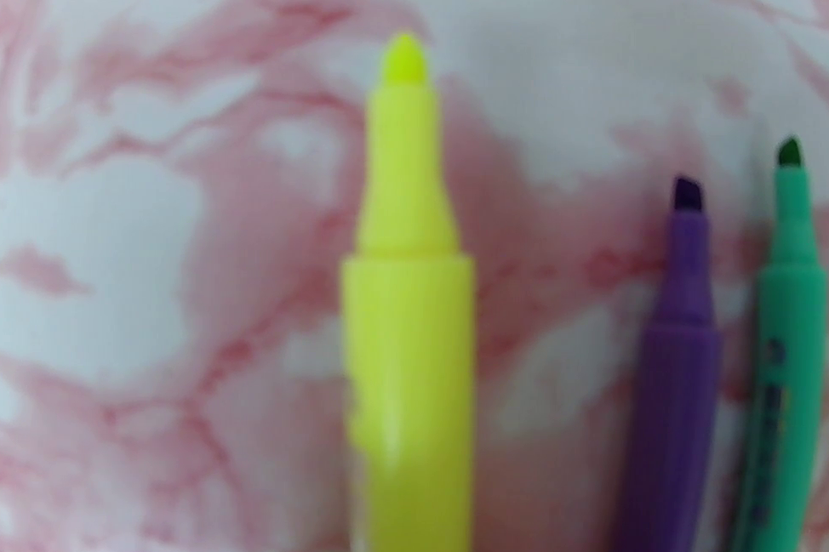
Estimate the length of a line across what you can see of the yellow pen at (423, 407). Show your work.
Actual size: about 1.4 cm
Edge pixels: (352, 408), (473, 407)
Apparent size = sqrt((473 - 352)^2 + (408 - 407)^2) = 121 px
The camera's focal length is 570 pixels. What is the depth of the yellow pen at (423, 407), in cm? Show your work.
Distance = focal length * actual size / apparent size = 570 * 1.4 / 121 = 6.6 cm
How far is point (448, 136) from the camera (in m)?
0.09
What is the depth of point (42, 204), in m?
0.09
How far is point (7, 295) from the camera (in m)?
0.09
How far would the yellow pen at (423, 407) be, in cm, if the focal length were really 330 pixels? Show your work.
Distance = focal length * actual size / apparent size = 330 * 1.4 / 121 = 3.8 cm
